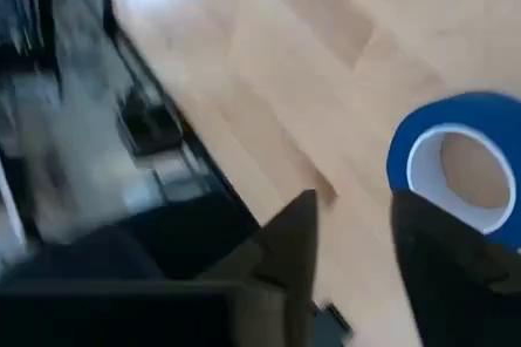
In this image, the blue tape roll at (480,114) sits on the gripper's right.
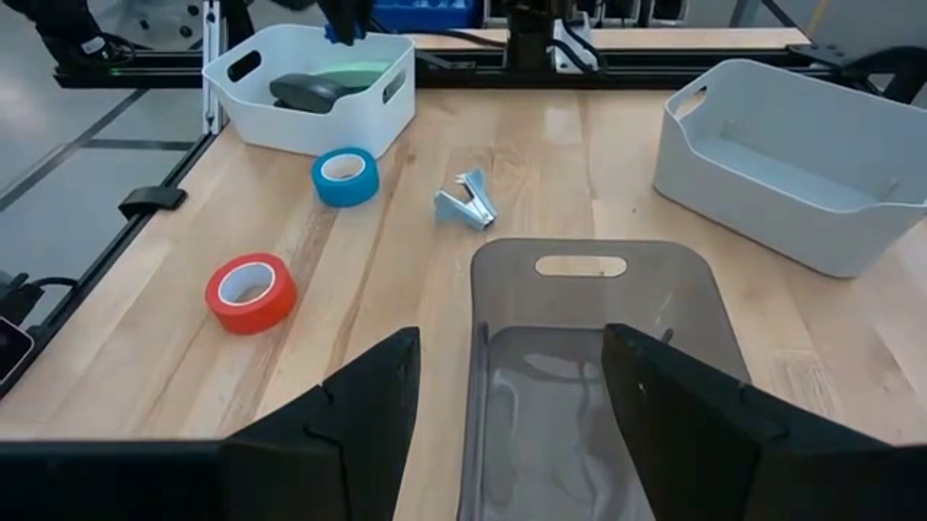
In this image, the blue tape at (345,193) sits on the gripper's left.
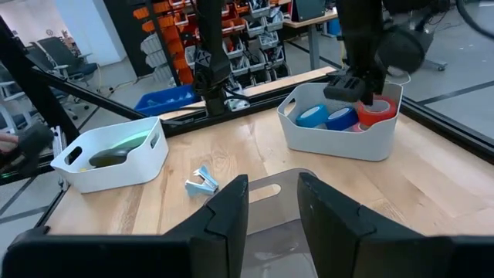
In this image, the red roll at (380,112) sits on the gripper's right.
